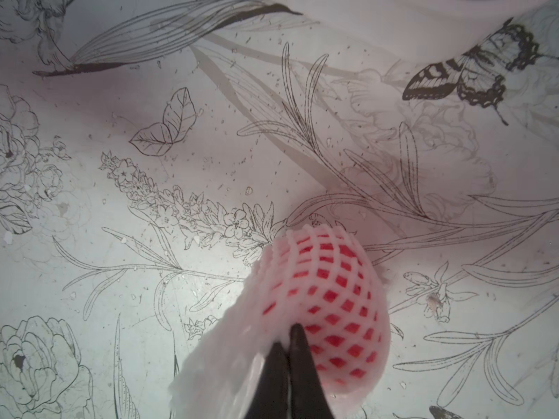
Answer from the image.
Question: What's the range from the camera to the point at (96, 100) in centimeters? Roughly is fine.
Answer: roughly 21 cm

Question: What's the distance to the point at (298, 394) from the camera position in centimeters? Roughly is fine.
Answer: roughly 6 cm

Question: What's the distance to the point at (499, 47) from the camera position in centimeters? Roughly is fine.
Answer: roughly 14 cm

